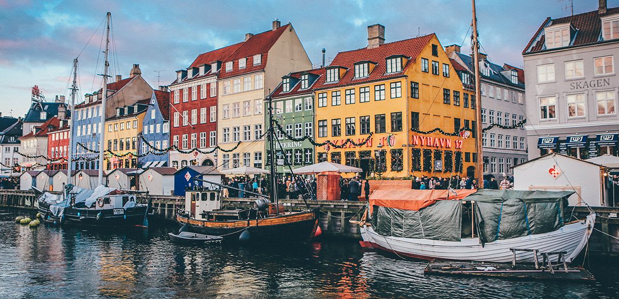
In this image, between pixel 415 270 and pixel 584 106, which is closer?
pixel 415 270

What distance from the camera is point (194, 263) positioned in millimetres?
25592

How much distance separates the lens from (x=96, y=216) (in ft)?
130

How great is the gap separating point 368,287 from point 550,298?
599cm

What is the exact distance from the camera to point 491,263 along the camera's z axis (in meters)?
22.2

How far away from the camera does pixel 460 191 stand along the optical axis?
962 inches

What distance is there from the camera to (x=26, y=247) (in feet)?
103

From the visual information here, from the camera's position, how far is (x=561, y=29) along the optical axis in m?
40.5

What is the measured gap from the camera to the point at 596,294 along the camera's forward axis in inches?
726

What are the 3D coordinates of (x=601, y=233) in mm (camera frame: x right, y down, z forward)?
(12227, 3508, 23696)

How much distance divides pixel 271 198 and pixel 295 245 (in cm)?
401

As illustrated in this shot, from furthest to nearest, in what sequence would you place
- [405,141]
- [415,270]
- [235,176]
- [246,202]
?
[235,176] → [405,141] → [246,202] → [415,270]

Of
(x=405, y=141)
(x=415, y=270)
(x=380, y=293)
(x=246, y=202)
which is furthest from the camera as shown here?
(x=405, y=141)

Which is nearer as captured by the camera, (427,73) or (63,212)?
(63,212)

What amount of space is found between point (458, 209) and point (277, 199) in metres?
10.2

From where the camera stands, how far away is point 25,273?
2356cm

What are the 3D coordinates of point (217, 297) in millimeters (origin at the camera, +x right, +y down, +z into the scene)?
(-3125, 5010, 18894)

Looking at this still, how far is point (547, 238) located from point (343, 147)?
3123cm

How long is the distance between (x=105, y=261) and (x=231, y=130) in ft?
124

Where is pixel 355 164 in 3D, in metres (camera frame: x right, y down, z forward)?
(4.24, 1.35, 51.51)

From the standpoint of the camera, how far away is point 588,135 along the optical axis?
3857 centimetres

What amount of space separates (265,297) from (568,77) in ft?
100
